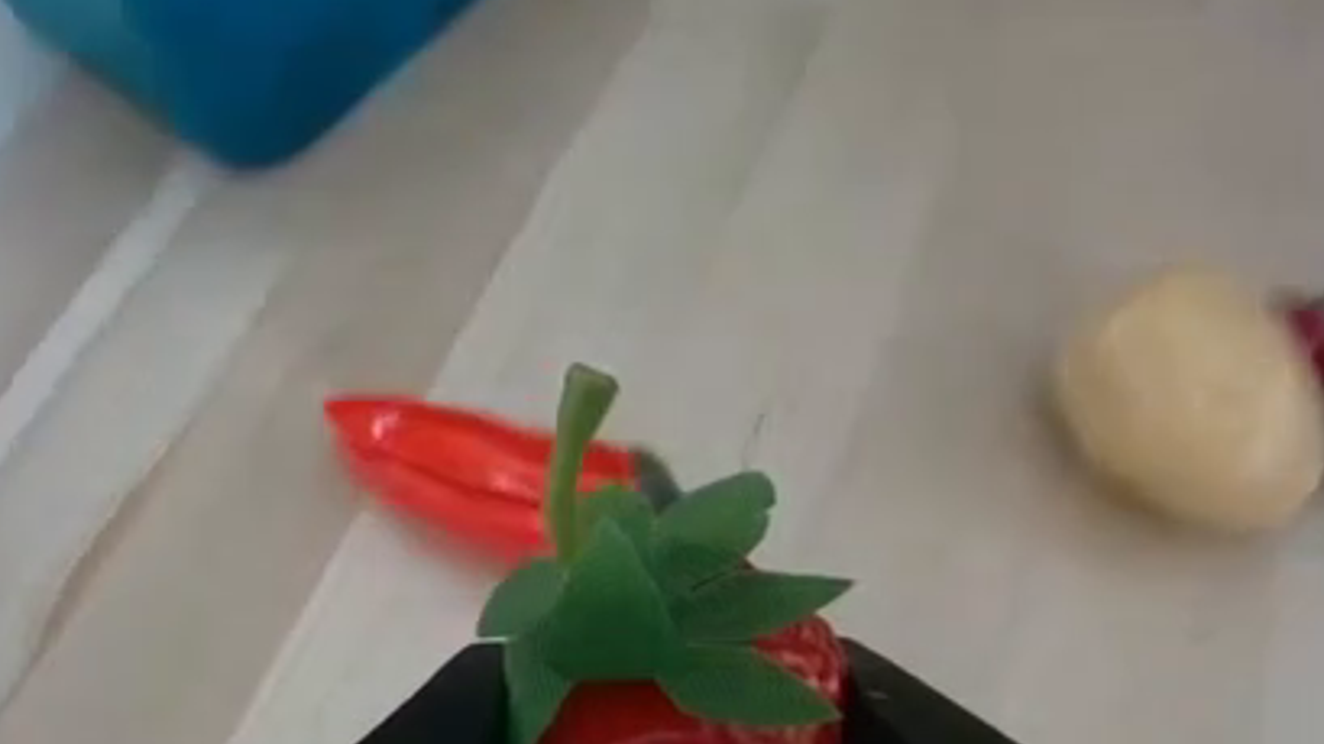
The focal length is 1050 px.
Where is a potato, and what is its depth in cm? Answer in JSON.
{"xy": [1189, 396], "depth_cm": 20.1}
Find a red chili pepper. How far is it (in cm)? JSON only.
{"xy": [448, 460], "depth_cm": 20.6}
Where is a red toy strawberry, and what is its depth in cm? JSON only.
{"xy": [671, 655], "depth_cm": 8.6}
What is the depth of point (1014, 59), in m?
0.275
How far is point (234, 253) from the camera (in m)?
0.258
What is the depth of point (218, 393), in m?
0.243
